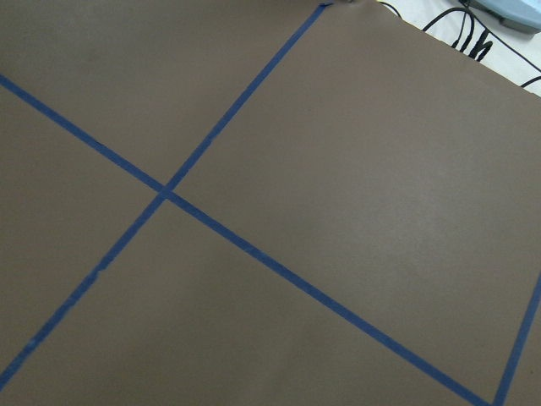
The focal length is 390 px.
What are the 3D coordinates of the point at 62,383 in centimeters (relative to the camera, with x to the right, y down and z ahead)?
(-18.3, 16.0, 34.1)

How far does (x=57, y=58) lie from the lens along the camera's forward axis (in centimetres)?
46.3

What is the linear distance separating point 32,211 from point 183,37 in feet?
0.90

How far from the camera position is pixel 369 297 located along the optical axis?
1.316 feet

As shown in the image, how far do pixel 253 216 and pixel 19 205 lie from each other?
236 millimetres

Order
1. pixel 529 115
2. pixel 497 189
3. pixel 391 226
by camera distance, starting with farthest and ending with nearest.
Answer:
pixel 529 115 > pixel 497 189 > pixel 391 226

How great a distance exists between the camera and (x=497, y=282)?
0.42 meters

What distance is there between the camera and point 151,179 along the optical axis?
42.1 cm

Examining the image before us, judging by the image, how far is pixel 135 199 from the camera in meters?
0.41

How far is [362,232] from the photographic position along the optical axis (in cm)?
42.6

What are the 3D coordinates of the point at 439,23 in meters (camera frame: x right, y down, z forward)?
(0.301, -0.320, 0.700)

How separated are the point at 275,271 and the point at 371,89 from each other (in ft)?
0.88

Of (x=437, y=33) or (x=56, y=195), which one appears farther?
(x=437, y=33)

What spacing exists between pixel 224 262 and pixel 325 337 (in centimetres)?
12.3

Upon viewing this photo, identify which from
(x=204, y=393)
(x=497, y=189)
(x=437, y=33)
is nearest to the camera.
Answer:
(x=204, y=393)

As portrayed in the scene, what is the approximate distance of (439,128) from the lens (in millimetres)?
489

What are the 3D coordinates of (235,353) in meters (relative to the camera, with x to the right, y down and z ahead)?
(-0.034, 0.143, 0.367)

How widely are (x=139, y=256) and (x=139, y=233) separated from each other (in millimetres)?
24

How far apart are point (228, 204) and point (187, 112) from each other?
0.410 feet

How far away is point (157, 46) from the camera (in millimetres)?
486

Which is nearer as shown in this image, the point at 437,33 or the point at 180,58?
the point at 180,58

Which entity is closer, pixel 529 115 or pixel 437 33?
pixel 529 115

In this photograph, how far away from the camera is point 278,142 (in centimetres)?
45.5
